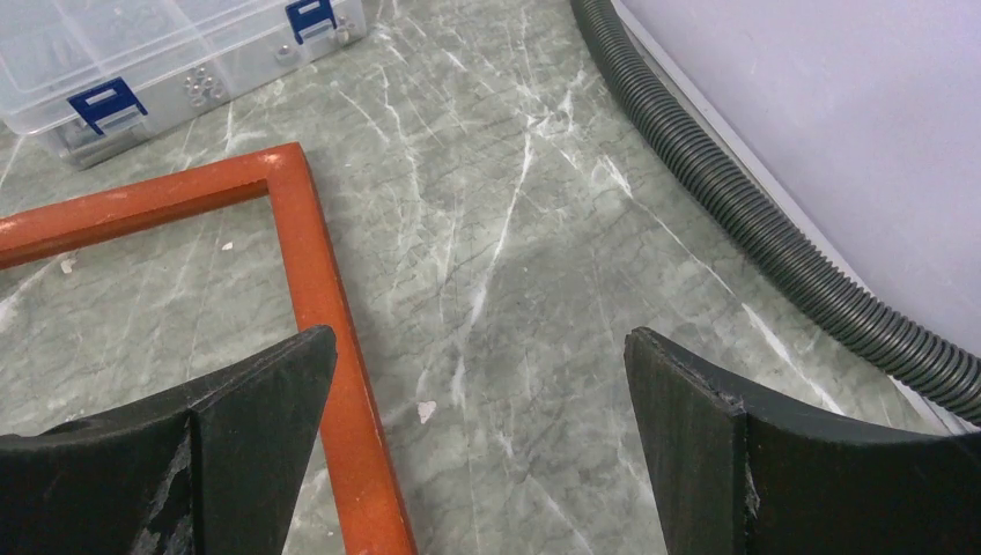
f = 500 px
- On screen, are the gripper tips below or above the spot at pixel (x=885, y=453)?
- The gripper tips appear above the spot at pixel (x=885, y=453) in the photo.
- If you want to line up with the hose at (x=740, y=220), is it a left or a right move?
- I'm going with right.
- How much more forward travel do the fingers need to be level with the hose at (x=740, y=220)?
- 95 millimeters ahead.
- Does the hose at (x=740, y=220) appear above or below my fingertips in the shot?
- In the shot, the hose at (x=740, y=220) is above the fingertips.
